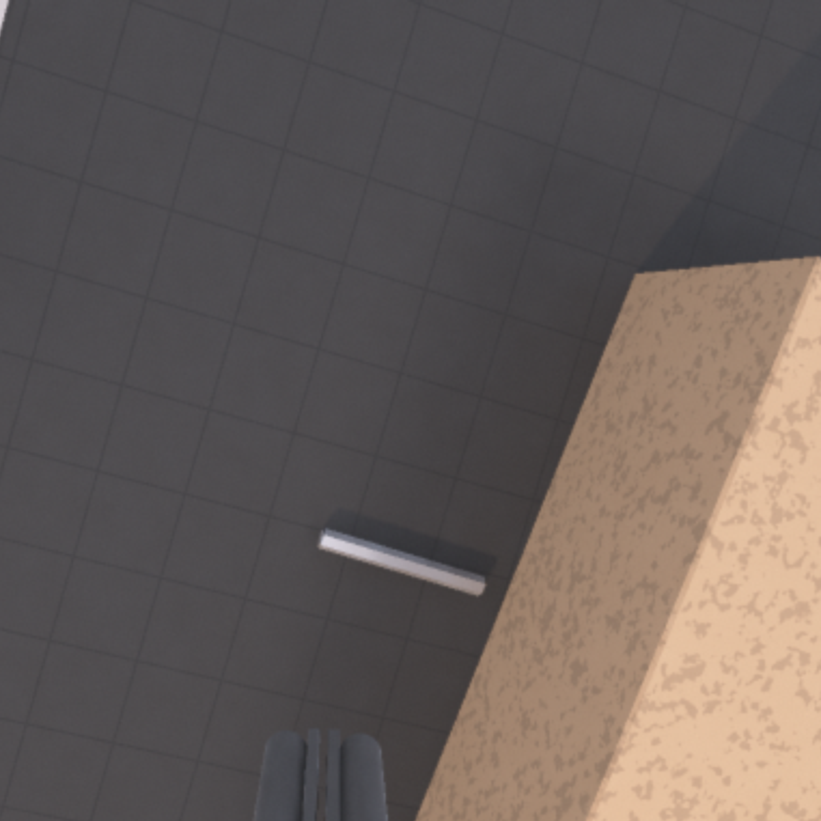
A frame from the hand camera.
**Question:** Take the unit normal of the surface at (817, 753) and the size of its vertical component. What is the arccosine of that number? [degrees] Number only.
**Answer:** 0

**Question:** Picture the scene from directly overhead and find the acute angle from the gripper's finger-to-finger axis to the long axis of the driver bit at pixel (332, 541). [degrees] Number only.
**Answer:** 17

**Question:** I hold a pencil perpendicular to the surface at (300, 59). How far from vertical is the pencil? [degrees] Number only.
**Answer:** 0

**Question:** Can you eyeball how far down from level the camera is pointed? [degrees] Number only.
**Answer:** 75

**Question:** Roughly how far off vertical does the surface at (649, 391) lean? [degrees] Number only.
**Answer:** 0

